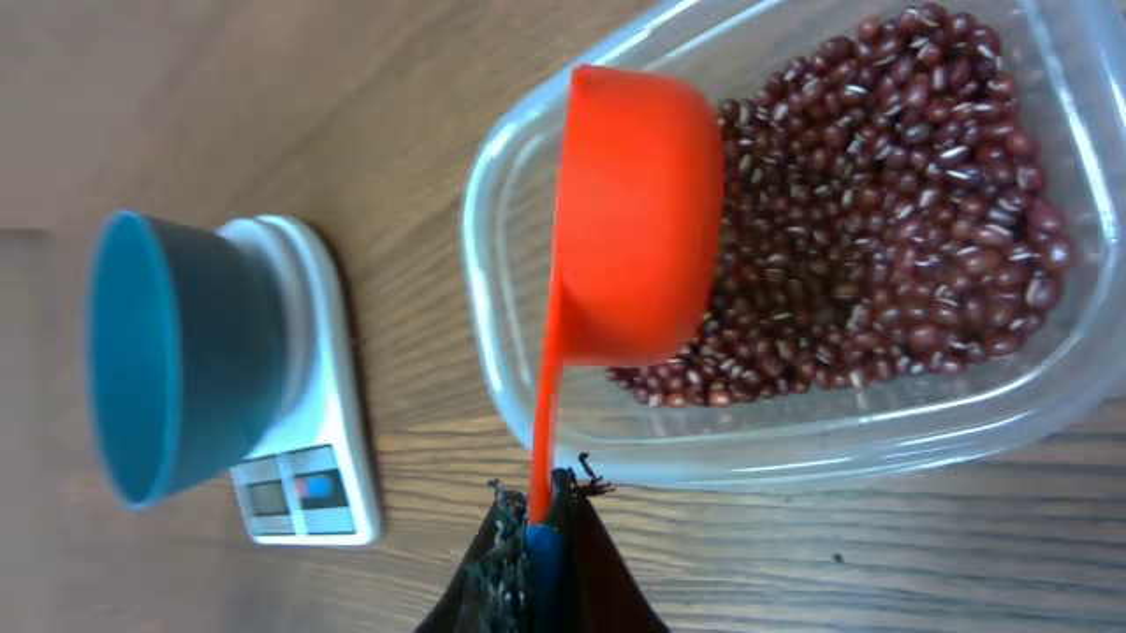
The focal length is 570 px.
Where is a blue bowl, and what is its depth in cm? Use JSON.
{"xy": [185, 343], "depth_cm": 26.9}
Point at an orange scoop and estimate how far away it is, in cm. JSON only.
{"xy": [639, 194], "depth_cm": 9.8}
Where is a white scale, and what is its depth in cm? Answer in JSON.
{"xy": [303, 477], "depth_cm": 36.2}
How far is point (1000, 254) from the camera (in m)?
0.130
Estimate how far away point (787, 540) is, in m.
0.196
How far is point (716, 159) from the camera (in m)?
0.105
